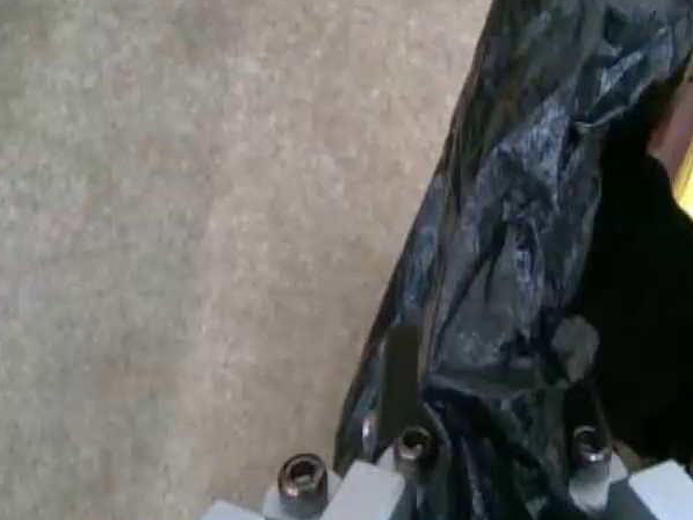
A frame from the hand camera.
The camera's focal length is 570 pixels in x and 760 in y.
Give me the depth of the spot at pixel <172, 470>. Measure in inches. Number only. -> 15.2
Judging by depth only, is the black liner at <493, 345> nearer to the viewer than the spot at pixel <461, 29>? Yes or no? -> Yes.
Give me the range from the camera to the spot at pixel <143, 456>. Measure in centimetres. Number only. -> 38.6
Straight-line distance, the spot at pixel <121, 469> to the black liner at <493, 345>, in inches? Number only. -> 13.5
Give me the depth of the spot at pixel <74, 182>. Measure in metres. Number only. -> 0.447
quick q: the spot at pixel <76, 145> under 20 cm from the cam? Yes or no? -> No.
